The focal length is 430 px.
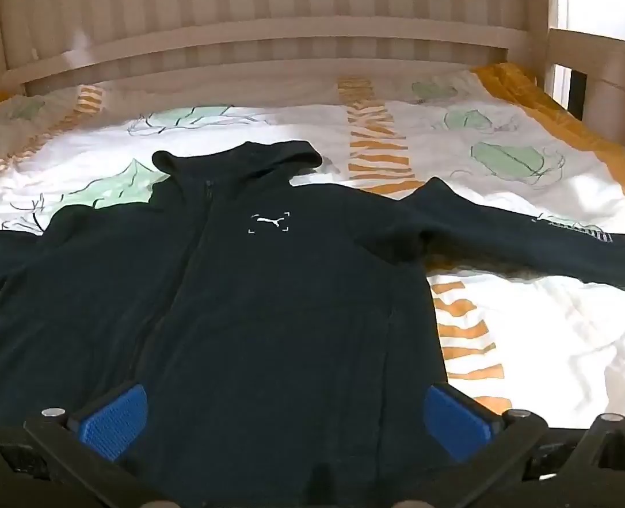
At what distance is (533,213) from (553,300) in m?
0.173

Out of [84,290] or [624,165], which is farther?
[624,165]

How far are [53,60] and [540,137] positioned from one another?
1.424 meters

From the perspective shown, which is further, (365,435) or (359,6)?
(359,6)

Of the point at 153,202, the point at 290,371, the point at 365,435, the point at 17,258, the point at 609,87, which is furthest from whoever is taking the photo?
the point at 609,87

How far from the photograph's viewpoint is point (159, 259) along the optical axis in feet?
1.280

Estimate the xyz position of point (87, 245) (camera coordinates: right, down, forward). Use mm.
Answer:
(-237, -12, 411)

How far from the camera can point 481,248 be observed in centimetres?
35.2

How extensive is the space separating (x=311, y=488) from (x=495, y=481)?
156 mm

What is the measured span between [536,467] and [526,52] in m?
1.325

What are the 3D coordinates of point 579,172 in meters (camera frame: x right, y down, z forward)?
(0.393, -0.126, 0.538)

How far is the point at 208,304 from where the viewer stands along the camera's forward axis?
33.4 cm

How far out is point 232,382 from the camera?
0.860ft

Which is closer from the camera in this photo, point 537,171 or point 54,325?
point 54,325

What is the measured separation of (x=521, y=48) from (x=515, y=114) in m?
0.450

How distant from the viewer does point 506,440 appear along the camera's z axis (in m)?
0.075

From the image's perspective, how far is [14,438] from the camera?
0.226 ft

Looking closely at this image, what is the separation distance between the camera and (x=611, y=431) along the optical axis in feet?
0.234

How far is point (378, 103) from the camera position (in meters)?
0.934

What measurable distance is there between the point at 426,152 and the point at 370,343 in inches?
17.75

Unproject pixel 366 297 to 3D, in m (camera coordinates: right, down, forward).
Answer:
(0.042, 0.033, 0.330)

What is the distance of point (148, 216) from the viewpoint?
47.8 centimetres

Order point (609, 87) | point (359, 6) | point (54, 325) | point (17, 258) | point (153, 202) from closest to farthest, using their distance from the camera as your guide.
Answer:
point (54, 325) < point (17, 258) < point (153, 202) < point (609, 87) < point (359, 6)
